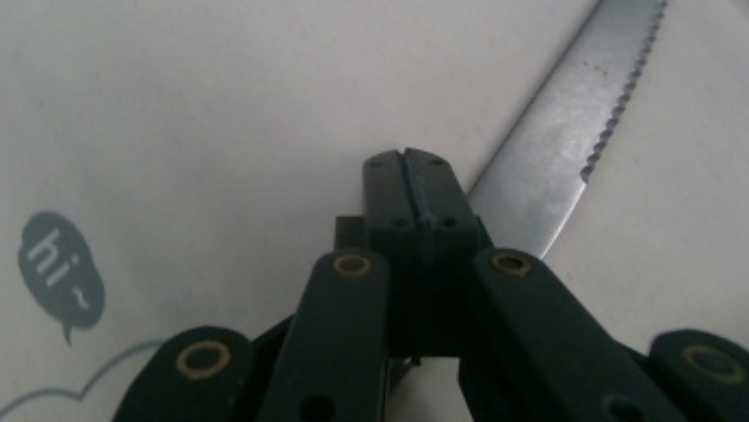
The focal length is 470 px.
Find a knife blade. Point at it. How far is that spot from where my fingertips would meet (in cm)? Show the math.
Where the fingertips would meet: pixel (395, 189), depth ≈ 11.2 cm
Knife blade: pixel (594, 107), depth ≈ 11.1 cm
Ahead = object depth − fingertip depth = 11.1 − 11.2 = -0.1 cm
Right of the fingertips ≈ 4.7 cm
Down from the fingertips ≈ -1.9 cm
Distance = √(ahead² + right² + down²) = √((-0.1)² + 4.7² + (-1.9)²) = 5.1 cm
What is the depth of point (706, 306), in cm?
10.3
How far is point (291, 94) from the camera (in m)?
0.117
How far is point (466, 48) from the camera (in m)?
0.115
